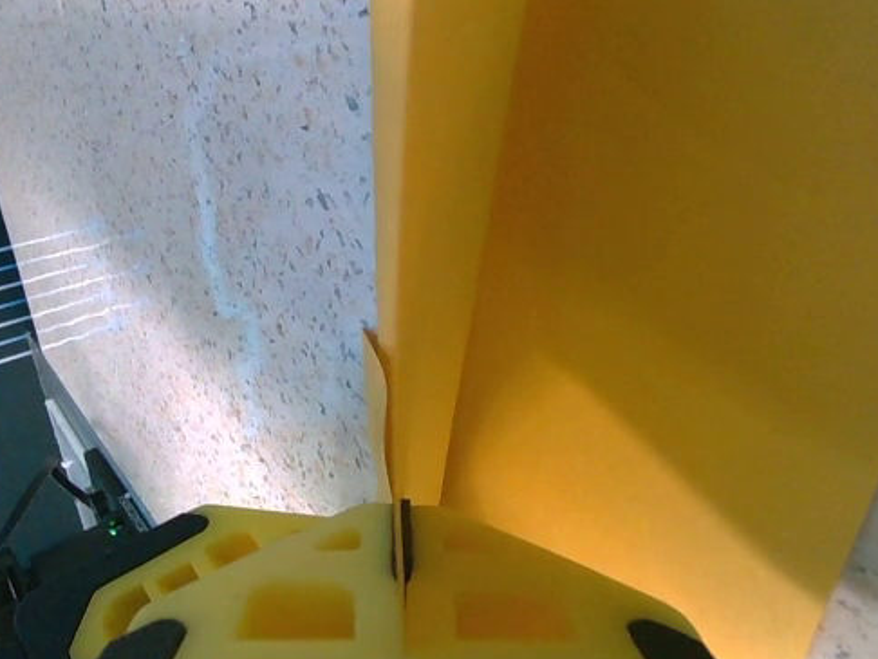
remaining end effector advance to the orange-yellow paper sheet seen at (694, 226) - 1 centimetre.
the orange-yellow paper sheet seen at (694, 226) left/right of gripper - Right.
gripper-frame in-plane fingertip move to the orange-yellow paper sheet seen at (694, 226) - Move the gripper 3.5 cm to the right and 4.0 cm up.
